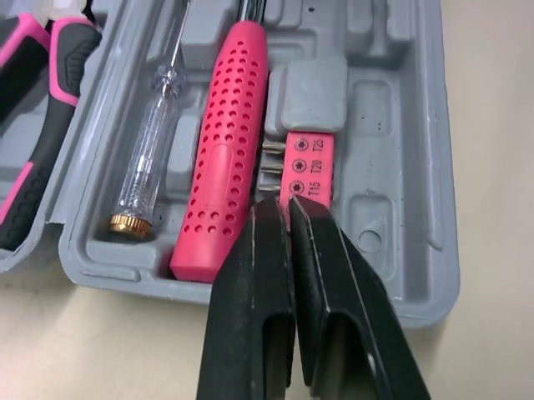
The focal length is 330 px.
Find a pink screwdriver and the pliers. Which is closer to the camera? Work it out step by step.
Pink screwdriver: at (218, 206), depth: about 10.1 cm
Pliers: at (28, 46), depth: about 13.5 cm
Depths: 10.1 < 13.5
Closer to the camera: pink screwdriver
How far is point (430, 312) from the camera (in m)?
0.080
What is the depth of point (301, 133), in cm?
10.8
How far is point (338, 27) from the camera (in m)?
0.130
